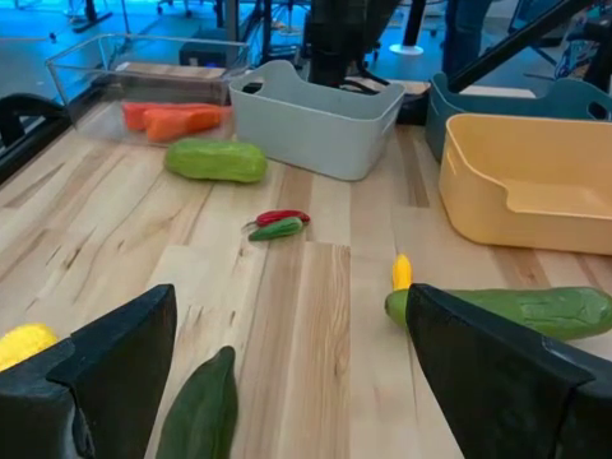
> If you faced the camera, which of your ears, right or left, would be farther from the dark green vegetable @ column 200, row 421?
Left.
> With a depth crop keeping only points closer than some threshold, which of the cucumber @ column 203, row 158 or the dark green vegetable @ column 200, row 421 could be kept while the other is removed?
The dark green vegetable.
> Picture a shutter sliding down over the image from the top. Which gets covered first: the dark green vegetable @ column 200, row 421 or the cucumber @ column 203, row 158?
The cucumber.
